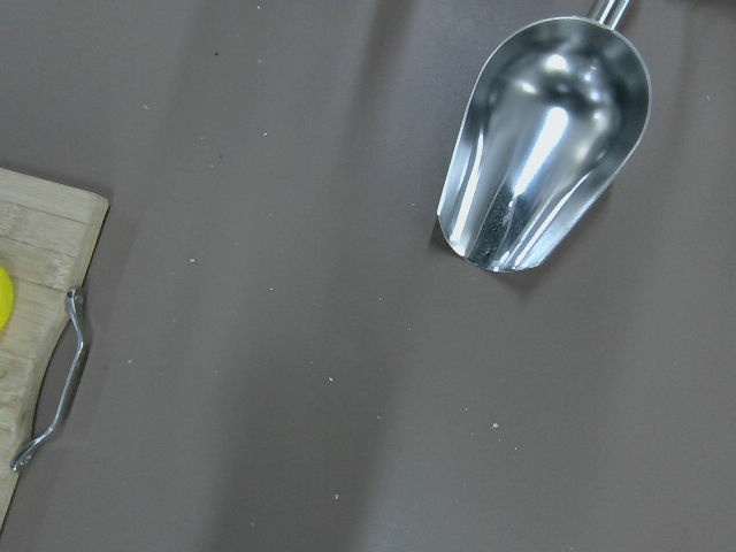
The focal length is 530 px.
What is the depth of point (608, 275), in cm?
32.5
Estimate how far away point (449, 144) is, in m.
0.343
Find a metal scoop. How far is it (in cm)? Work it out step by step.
Position in the image: (558, 109)
Edge pixels: (473, 93), (620, 167)
Size in pixels = √((620 - 473)² + (167 - 93)²) = 165 px
Physical size ≈ 9.3 cm
Distance = focal length × physical size / size in pixels = 530 × 9.3 / 165 = 29.9 cm
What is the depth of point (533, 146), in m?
0.312
